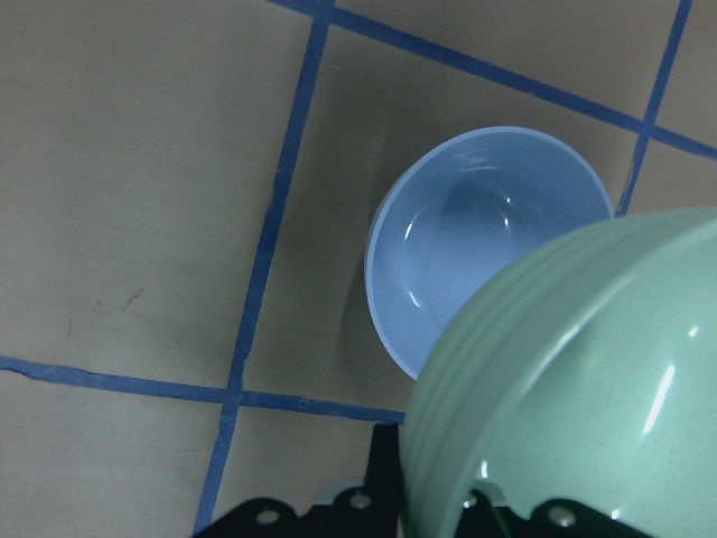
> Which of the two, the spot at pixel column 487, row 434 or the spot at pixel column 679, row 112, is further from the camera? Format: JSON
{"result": "spot at pixel column 679, row 112"}
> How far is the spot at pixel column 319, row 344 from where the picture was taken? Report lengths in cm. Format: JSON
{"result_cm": 34.0}
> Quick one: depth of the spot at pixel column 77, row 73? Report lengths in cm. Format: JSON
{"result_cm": 27.8}
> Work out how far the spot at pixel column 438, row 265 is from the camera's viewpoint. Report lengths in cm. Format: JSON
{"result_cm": 33.9}
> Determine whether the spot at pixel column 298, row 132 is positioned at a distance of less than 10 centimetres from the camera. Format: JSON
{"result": false}
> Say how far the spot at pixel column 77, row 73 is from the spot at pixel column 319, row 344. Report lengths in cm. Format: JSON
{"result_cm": 20.8}
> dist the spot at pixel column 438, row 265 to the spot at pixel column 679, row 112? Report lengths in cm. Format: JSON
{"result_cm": 21.3}
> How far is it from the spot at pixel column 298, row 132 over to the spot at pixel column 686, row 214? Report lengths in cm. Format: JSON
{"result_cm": 23.4}
